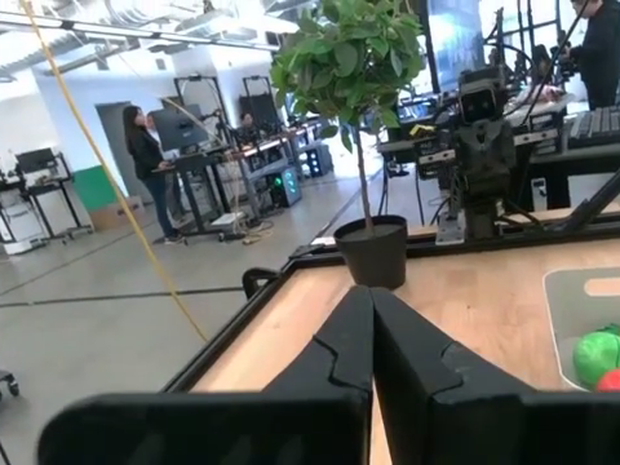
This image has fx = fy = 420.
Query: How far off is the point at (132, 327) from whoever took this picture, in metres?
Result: 2.993 metres
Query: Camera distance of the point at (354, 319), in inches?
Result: 3.3 inches
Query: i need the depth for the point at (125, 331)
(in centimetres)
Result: 295.1 centimetres
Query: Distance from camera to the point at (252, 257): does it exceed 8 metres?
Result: no
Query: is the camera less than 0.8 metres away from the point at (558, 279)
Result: yes
